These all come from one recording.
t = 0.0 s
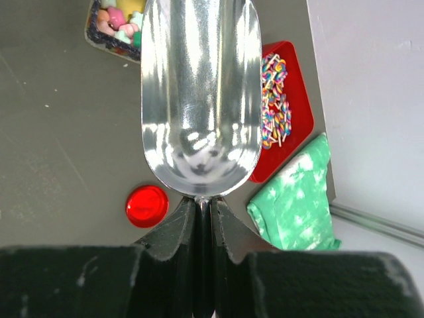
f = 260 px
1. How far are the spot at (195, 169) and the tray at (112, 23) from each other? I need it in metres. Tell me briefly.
Just about 0.268 m.
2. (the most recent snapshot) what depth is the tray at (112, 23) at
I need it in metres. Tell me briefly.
The depth is 0.303 m.
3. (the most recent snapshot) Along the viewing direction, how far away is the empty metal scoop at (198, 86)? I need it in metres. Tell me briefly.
It's 0.120 m away.
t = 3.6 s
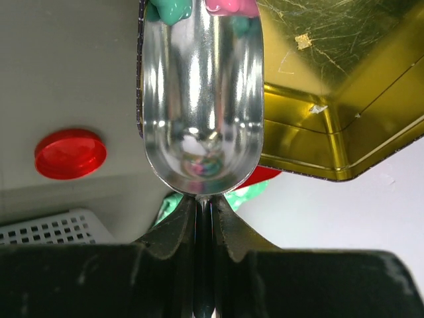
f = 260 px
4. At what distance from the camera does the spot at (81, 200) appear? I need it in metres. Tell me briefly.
The depth is 0.339 m.
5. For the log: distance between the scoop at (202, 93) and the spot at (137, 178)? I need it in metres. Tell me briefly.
Around 0.277 m.
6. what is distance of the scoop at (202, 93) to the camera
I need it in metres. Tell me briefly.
That's 0.115 m.
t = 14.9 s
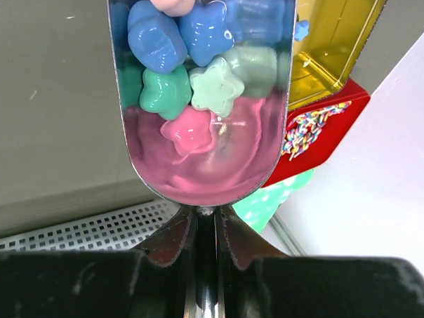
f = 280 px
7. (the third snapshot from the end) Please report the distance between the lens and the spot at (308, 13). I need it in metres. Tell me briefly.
Looks like 0.526 m.
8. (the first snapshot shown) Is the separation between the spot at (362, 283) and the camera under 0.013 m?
No
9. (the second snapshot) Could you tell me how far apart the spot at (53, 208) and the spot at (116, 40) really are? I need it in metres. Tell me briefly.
roughly 0.234 m
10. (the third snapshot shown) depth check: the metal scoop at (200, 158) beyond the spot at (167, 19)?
Yes
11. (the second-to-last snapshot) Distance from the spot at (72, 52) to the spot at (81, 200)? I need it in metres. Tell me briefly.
I'd say 0.211 m.
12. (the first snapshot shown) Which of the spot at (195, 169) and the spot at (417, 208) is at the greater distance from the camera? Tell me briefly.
The spot at (417, 208) is more distant.
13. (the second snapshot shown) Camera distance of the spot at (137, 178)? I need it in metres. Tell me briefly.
0.367 m from the camera.
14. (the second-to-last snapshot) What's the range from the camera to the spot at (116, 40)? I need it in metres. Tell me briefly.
0.198 m from the camera.
